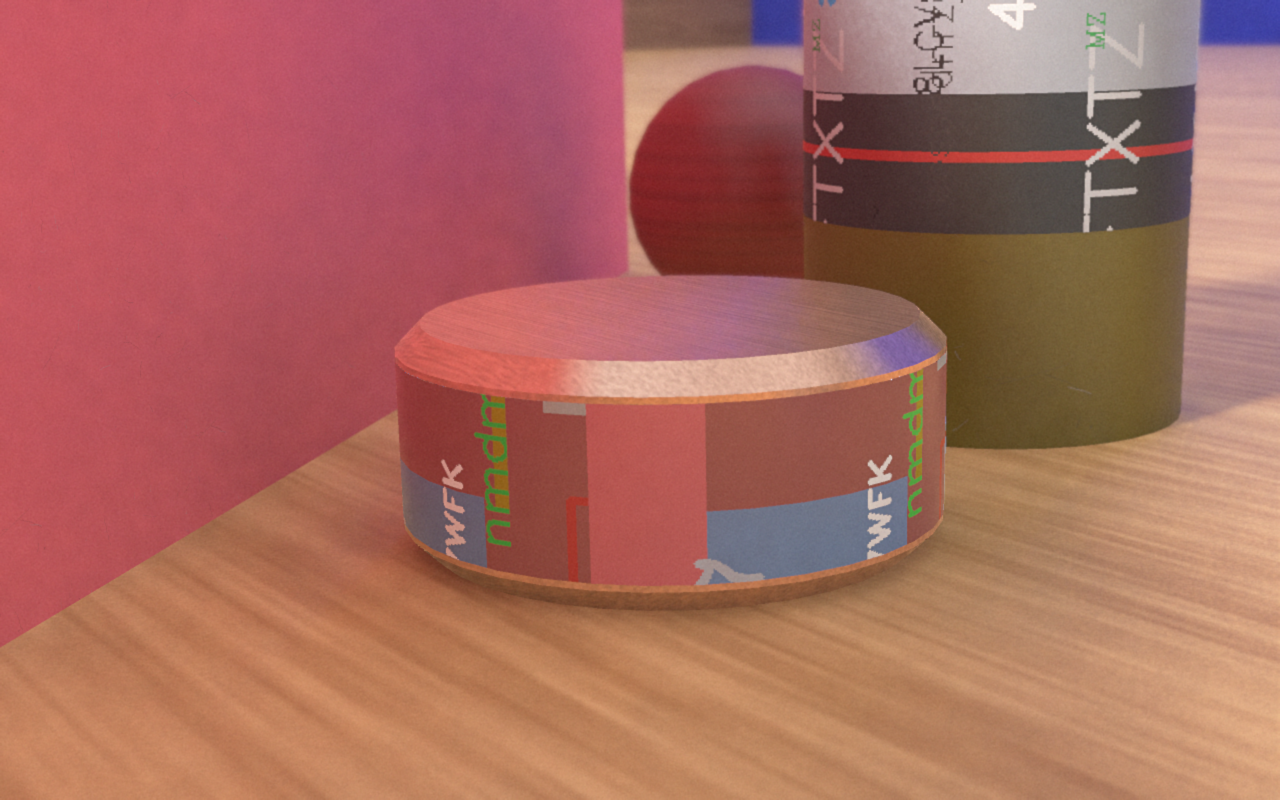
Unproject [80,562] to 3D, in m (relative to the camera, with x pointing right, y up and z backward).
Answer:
(-0.080, -0.023, -0.245)

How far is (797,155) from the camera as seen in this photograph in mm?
425

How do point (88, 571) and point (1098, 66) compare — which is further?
point (1098, 66)

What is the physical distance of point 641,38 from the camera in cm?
420.1

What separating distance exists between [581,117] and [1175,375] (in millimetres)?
216

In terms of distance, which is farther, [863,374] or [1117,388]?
[1117,388]

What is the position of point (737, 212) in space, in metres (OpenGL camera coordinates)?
(0.024, 0.047, -0.425)

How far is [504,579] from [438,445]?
0.070 feet

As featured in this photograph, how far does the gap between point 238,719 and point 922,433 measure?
104mm

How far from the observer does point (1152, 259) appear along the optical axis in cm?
31.6

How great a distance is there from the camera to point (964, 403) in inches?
12.43

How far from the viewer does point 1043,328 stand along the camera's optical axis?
0.31 metres

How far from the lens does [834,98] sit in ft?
1.06

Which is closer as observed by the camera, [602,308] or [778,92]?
[602,308]

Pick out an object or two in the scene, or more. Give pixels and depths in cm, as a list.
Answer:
- can [672, 438]: 22.5 cm

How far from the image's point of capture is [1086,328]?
31.2 centimetres

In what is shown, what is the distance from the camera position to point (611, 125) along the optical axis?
0.53m

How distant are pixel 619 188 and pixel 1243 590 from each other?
0.33 m
